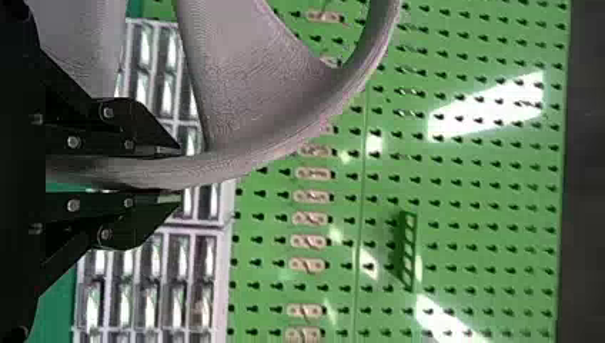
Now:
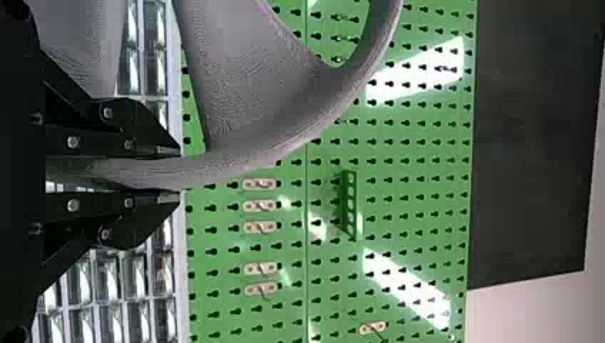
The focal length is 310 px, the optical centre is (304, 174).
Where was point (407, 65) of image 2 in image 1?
[480, 98]
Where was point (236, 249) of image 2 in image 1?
[279, 286]
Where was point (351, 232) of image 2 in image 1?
[408, 281]
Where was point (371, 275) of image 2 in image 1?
[429, 334]
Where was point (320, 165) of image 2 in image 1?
[376, 202]
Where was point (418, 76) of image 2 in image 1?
[494, 111]
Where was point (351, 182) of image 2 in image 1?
[410, 224]
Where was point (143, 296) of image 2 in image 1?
[179, 328]
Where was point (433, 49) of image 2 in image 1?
[512, 82]
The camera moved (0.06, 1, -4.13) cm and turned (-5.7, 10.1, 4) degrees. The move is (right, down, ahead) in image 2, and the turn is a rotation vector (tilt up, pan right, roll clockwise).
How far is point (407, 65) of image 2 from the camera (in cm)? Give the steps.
Same point in image 1: (480, 98)
Lens distortion: small
With the camera's turn undone = (480, 98) rotated by (5.7, -10.1, -4) degrees = (411, 62)
Disparity in x = 411 - 407 = 4 px, too small to triangulate
Depth by eye ≈ 79.4 cm
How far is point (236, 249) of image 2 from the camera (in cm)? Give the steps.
Same point in image 1: (279, 286)
Lens distortion: small
With the camera's turn undone = (279, 286) rotated by (5.7, -10.1, -4) degrees = (231, 258)
Disparity in y = 258 - 249 = 9 px, too small to triangulate
Depth by eye ≈ 71.4 cm
